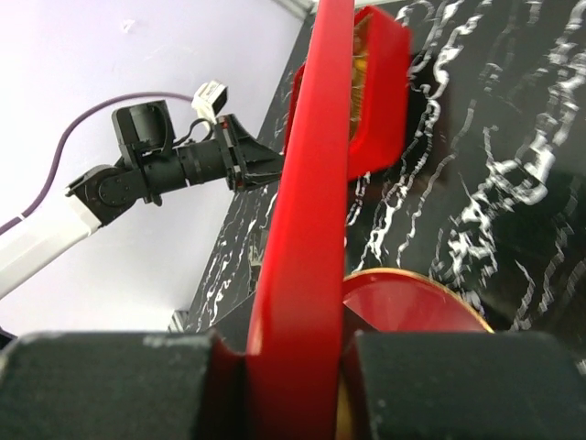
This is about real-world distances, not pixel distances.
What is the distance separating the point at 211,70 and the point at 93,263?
1.485 ft

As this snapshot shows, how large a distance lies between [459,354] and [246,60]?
77.3 centimetres

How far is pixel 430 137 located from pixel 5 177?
66.7cm

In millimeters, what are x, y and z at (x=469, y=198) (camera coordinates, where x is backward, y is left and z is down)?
(-354, -171, -25)

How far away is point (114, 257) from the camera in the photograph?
0.738 m

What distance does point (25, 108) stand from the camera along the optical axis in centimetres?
57.2

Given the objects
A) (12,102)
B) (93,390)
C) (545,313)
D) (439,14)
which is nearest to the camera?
(93,390)

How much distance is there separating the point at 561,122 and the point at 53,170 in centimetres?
72.8

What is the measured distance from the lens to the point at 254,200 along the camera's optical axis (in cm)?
68.4

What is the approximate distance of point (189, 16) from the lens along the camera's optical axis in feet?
2.091

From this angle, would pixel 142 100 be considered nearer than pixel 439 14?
No

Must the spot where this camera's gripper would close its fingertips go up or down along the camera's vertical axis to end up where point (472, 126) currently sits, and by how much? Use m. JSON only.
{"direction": "up", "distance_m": 0.120}

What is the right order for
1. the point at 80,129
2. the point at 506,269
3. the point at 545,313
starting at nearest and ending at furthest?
the point at 545,313
the point at 506,269
the point at 80,129

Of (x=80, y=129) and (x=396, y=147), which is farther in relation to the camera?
(x=80, y=129)

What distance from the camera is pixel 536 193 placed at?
12.15 inches

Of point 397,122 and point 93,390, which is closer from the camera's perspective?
point 93,390

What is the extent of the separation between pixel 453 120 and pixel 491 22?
11.0 centimetres

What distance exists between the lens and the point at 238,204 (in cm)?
73.0

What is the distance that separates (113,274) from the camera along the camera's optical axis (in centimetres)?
75.0

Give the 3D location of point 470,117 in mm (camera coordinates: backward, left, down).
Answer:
(-373, -182, -111)

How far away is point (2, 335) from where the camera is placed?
443 millimetres

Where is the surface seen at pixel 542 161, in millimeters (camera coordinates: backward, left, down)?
(-310, -215, -54)

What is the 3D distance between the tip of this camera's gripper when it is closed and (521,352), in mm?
119

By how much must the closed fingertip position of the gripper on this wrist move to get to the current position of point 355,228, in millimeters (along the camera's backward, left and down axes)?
(-314, -78, -13)

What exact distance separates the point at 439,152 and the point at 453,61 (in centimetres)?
10.9

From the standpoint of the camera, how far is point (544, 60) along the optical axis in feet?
1.077

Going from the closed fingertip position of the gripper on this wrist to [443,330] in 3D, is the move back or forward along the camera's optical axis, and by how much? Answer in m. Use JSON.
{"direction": "forward", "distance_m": 0.188}
